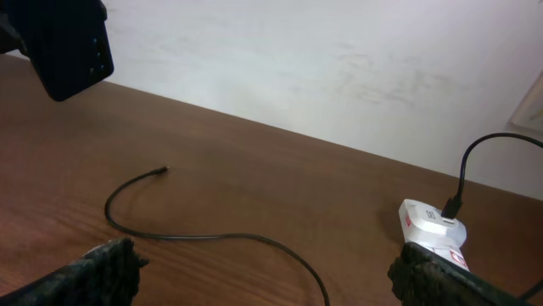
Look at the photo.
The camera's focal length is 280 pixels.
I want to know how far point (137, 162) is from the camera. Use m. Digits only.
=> 0.434
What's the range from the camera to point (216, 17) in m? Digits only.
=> 0.570
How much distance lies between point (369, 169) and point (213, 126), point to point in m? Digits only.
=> 0.336
